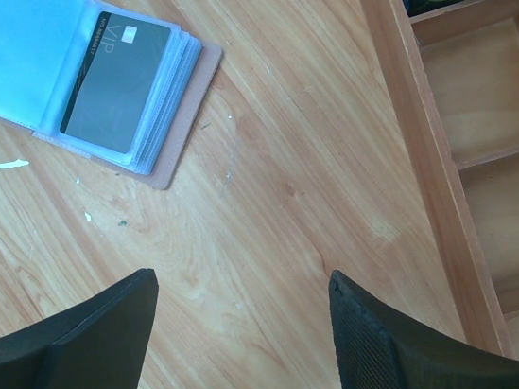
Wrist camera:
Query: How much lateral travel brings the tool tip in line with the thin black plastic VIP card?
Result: Left: 3.3 in.
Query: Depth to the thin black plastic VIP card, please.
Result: 10.3 in.
